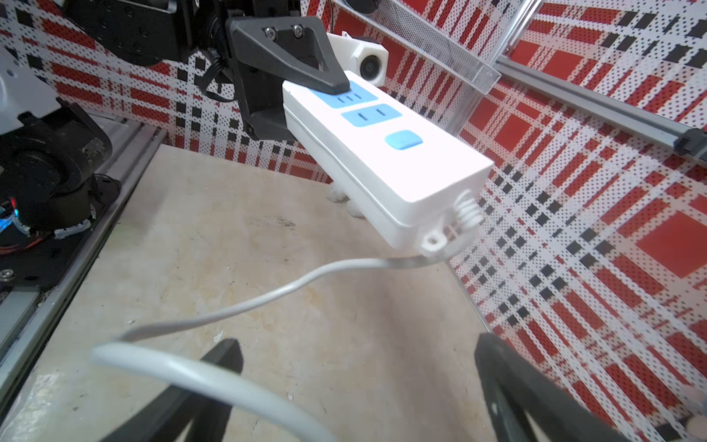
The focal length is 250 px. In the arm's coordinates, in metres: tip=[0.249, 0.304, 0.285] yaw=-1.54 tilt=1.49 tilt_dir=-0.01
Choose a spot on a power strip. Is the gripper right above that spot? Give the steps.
Power strip: at (406, 171)
Spot straight below the gripper: below the picture
Gap right in the picture ≈ -0.005 m
Gap up in the picture ≈ 0.047 m
Picture right, in the arm's axes = (cos(yaw), sin(yaw)) = (cos(-1.54), sin(-1.54)) = (0.031, -1.000)
Picture up, in the arm's axes = (-sin(yaw), cos(yaw)) = (1.000, 0.031)
Move = gap right × picture right + gap up × picture up = -0.005 × (0.031, -1.000) + 0.047 × (1.000, 0.031) = (0.047, 0.006) m
Goal = tip + move = (0.249, 0.304) + (0.047, 0.006) = (0.296, 0.310) m
Distance to move = √(0.047² + 0.006²) = 0.047 m
Lined up (within 0.02 m)? 0.047 ≥ 0.02, so no
